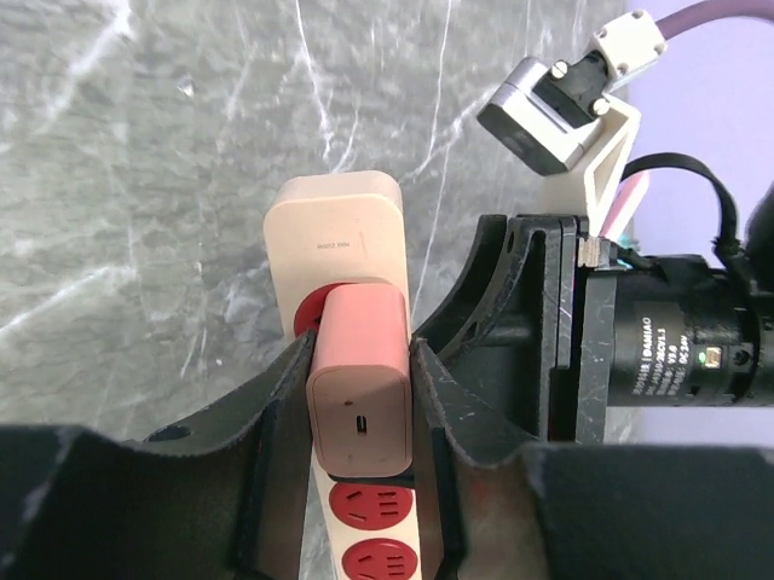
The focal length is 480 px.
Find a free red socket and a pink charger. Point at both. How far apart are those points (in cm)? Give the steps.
Free red socket: pixel (371, 508), depth ≈ 19.3 cm
Pink charger: pixel (358, 386), depth ≈ 12.0 cm
Difference in the image plane ≈ 6.4 cm
Depth difference = 19.3 − 12.0 = 7.3 cm
Distance = √(difference in the image plane² + depth difference²) = √(6.4² + 7.3²) = 9.7 cm
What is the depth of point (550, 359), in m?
0.155
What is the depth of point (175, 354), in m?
0.263
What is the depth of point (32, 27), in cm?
22.3
